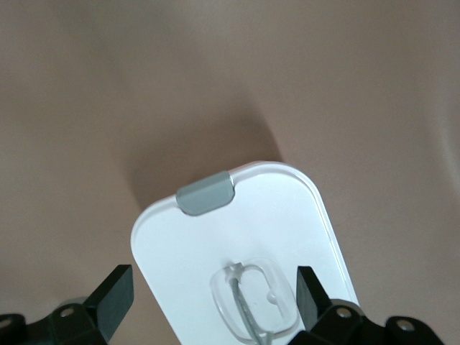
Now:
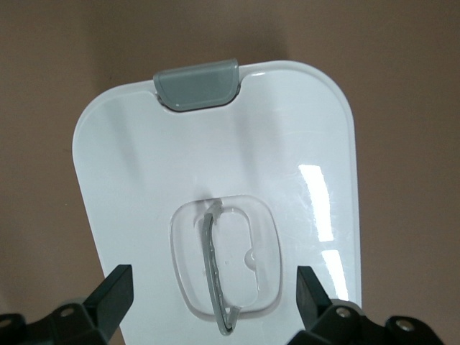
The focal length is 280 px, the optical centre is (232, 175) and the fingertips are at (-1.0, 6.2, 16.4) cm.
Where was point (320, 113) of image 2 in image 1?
[293, 195]
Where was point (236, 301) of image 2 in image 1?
[269, 327]
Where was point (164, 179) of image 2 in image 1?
[198, 258]
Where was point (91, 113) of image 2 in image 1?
[140, 228]
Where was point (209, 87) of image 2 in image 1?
[214, 196]
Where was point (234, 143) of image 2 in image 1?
[239, 226]
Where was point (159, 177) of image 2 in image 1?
[195, 258]
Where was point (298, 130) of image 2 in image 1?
[281, 209]
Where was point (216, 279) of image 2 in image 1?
[248, 315]
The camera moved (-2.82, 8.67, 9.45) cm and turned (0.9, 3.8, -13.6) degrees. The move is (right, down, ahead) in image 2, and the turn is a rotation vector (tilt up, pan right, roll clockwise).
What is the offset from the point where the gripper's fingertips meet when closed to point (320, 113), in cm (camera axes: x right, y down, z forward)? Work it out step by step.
In image 1: (293, 195)
Lens distortion: small
With the camera's turn undone = (293, 195) rotated by (-0.9, -3.8, 13.6) degrees = (267, 211)
Shift in y = 211 - 113 = 98 px
Pixels from centre = 211 - 175 = 36 px
Depth = (focal length × move down - pixels from centre × move ahead) / shift = (280 × 8.67 - 36 × 9.45) / 98 = (2427.6 - 340.2) / 98 = 2087.4 / 98 = 21.3 cm
Right of the camera = (x - centre x) × depth / focal length = (320 - 232) × 21.3 / 280 = 6.7 cm
Down from the camera = (y - centre y) × depth / focal length = (113 - 175) × 21.3 / 280 = -4.7 cm
From the fingertips = (right, down, depth) - fingertips = (6.7, -4.7, 21.3) - (-1.0, 6.2, 16.4) = (7.7, -10.9, 4.9) cm
If I closed now, would that point be between the fingertips? no
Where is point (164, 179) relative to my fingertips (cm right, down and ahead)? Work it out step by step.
In image 1: (198, 258)
Lens distortion: small
With the camera's turn undone = (198, 258) rotated by (-0.9, -3.8, 13.6) degrees = (159, 251)
Shift in y = 251 - 179 = 72 px
Pixels from centre = 251 - 175 = 76 px
Depth = (focal length × move down - pixels from centre × move ahead) / shift = (280 × 8.67 - 76 × 9.45) / 72 = (2427.6 - 718.2) / 72 = 1709.4 / 72 = 23.7 cm
Right of the camera = (x - centre x) × depth / focal length = (164 - 232) × 23.7 / 280 = -5.8 cm
Down from the camera = (y - centre y) × depth / focal length = (179 - 175) × 23.7 / 280 = 0.3 cm
From the fingertips = (right, down, depth) - fingertips = (-5.8, 0.3, 23.7) - (-1.0, 6.2, 16.4) = (-4.8, -5.9, 7.3) cm
If I closed now, would that point be between the fingertips? no
